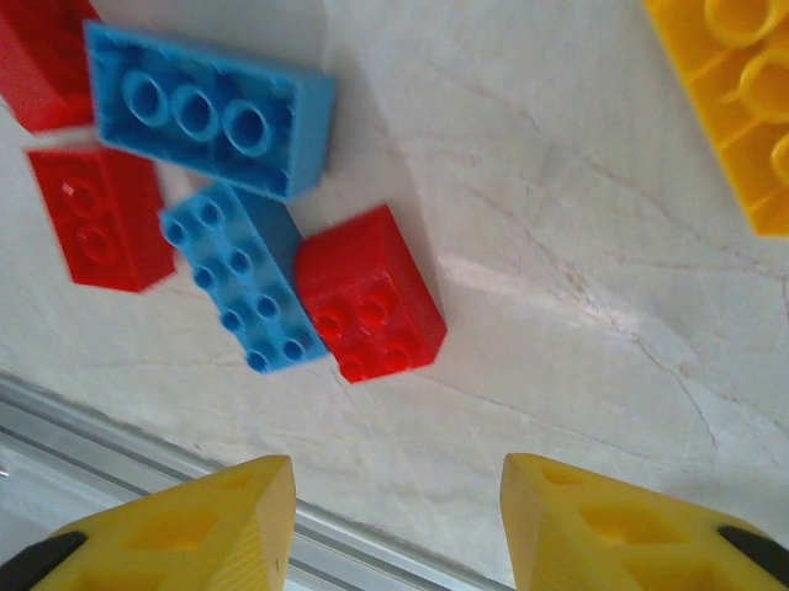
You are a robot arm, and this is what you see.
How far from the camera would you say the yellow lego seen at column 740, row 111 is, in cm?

9.8 centimetres.

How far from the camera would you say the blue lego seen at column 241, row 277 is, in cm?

14.7 centimetres.

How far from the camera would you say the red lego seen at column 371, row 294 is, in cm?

13.8 centimetres.

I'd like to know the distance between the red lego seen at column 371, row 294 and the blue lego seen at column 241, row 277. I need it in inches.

1.6 inches.

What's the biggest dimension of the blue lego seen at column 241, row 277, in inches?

2.4 inches.

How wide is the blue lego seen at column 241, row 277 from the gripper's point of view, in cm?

3.3 centimetres.

